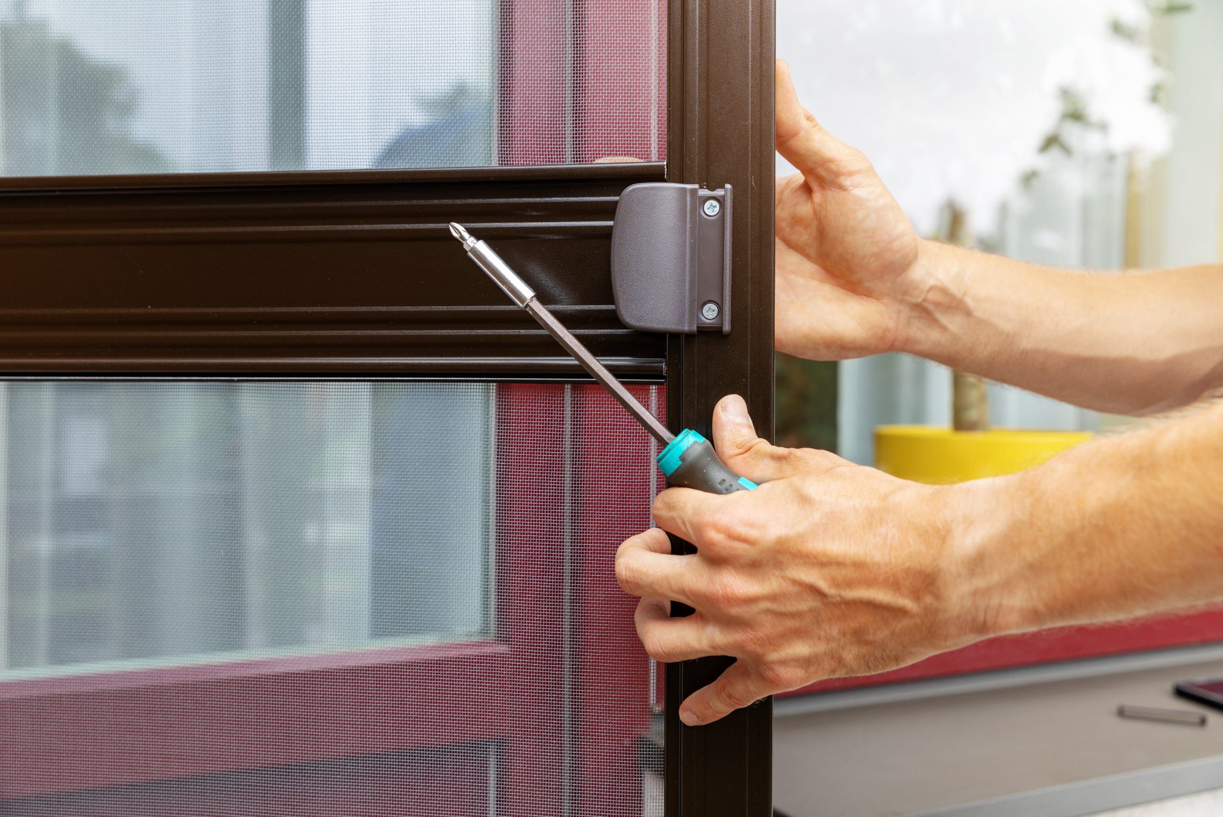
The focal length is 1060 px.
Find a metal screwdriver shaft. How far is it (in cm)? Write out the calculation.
Position in the image: (555, 329)
Opposite edges: (450, 224), (668, 441)
Span in pixels = √((668 − 450)² + (441 − 224)²) = 308 px
Actual span ≈ 11.6 cm
Distance = focal length × actual span ÷ span in pixels = 1060 × 11.6 ÷ 308 = 39.9 cm
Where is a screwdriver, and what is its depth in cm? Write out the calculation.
Position in the image: (680, 449)
Opposite edges: (450, 224), (729, 493)
Span in pixels = √((729 − 450)² + (493 − 224)²) = 388 px
Actual span ≈ 14.8 cm
Distance = focal length × actual span ÷ span in pixels = 1060 × 14.8 ÷ 388 = 40.4 cm
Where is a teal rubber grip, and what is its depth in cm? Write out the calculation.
Position in the image: (699, 466)
Opposite edges: (663, 449), (752, 489)
Span in pixels = √((752 − 663)² + (489 − 449)²) = 98 px
Actual span ≈ 3.8 cm
Distance = focal length × actual span ÷ span in pixels = 1060 × 3.8 ÷ 98 = 41.1 cm
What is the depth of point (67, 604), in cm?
45.5
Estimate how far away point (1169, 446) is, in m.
0.396
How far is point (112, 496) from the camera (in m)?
0.457
